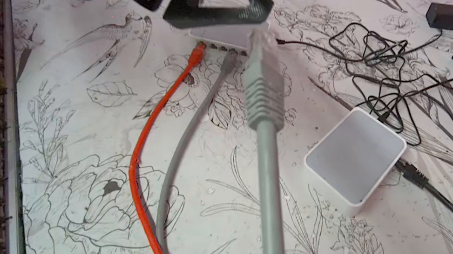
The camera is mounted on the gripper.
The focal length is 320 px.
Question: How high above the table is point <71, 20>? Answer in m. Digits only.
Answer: 0.000

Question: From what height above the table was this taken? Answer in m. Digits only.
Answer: 0.286

